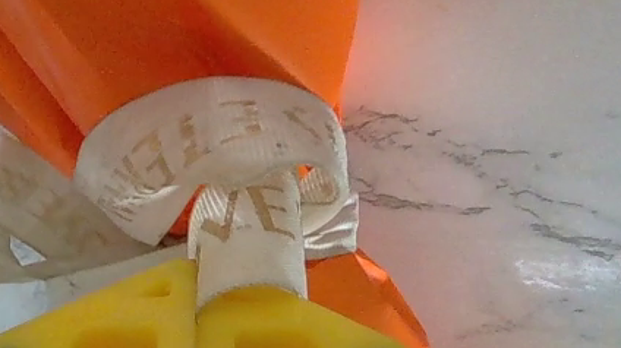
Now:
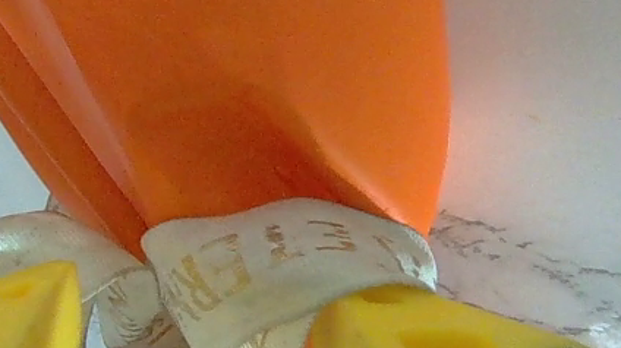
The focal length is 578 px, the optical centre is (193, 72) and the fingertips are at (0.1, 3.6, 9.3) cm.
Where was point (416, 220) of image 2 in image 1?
[327, 92]
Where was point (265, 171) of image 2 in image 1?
[179, 44]
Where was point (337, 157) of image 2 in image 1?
[247, 22]
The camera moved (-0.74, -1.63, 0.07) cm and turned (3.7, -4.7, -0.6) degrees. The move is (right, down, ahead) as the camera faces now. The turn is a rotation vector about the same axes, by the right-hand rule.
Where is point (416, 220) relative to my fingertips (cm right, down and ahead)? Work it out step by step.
Same point in image 1: (327, 92)
Lens distortion: small
Without the rotation = (327, 92) rotated by (-3.7, 4.7, 0.6) degrees = (378, 132)
Shift in y = 132 − 220 = -88 px
Pixels from centre = 132 − 72 = 60 px
Depth = (focal length × move down − pixels from centre × move ahead) / shift = (578 × (-1.63) − 60 × 0.07) / (-88) = (-942.14 − 4.2) / (-88) = -946.34 / (-88) = 10.8 cm
Right of the camera = (x − centre x) × depth / focal length = (416 − 193) × 10.8 / 578 = 4.2 cm
Down from the camera = (y − centre y) × depth / focal length = (220 − 72) × 10.8 / 578 = 2.8 cm
From the fingertips = (right, down, depth) − fingertips = (4.2, 2.8, 10.8) − (0.1, 3.6, 9.3) = (4.1, -0.8, 1.5) cm
Between the fingers? no
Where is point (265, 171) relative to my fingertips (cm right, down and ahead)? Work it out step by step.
Same point in image 1: (179, 44)
Lens distortion: small
Without the rotation = (179, 44) rotated by (-3.7, 4.7, 0.6) degrees = (227, 81)
Shift in y = 81 − 171 = -90 px
Pixels from centre = 81 − 72 = 9 px
Depth = (focal length × move down − pixels from centre × move ahead) / shift = (578 × (-1.63) − 9 × 0.07) / (-90) = (-942.14 − 0.63) / (-90) = -942.77 / (-90) = 10.5 cm
Right of the camera = (x − centre x) × depth / focal length = (265 − 193) × 10.5 / 578 = 1.3 cm
Down from the camera = (y − centre y) × depth / focal length = (171 − 72) × 10.5 / 578 = 1.8 cm
From the fingertips = (right, down, depth) − fingertips = (1.3, 1.8, 10.5) − (0.1, 3.6, 9.3) = (1.2, -1.8, 1.2) cm
Between the fingers? no
